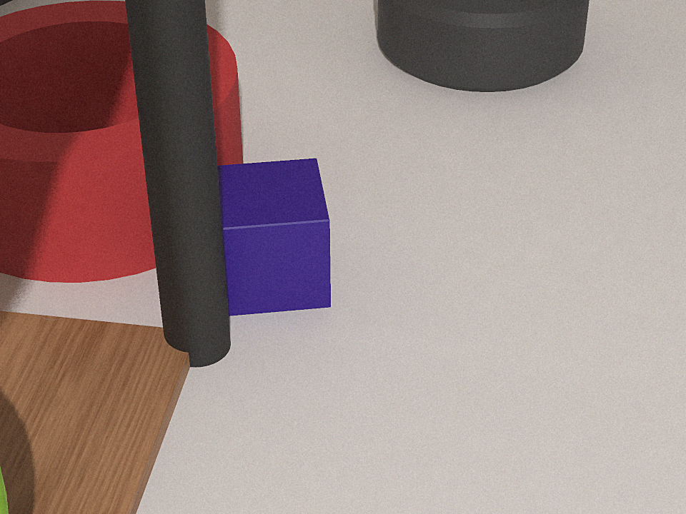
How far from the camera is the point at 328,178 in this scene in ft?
1.590

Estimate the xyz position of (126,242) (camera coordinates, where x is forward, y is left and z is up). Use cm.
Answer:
(43.1, 7.1, 0.5)

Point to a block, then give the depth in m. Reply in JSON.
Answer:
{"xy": [275, 236], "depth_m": 0.405}

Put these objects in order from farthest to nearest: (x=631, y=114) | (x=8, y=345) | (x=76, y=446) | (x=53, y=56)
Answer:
1. (x=631, y=114)
2. (x=53, y=56)
3. (x=8, y=345)
4. (x=76, y=446)

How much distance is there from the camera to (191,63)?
1.121 feet

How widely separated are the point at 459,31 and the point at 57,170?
181mm

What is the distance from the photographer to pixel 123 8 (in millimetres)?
488

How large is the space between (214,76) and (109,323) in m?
0.095

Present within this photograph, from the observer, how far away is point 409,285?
0.435 metres

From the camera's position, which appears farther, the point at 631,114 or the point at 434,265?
the point at 631,114

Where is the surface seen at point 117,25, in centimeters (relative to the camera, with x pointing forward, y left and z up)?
(48.0, 8.2, 8.4)

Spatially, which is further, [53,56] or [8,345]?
[53,56]

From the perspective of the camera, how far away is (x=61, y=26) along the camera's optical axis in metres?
0.480

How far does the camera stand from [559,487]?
1.195 feet

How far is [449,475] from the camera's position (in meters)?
0.368

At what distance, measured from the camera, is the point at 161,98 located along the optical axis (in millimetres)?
346

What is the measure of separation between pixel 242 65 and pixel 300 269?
0.535 feet

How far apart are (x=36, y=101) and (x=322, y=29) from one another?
0.463ft
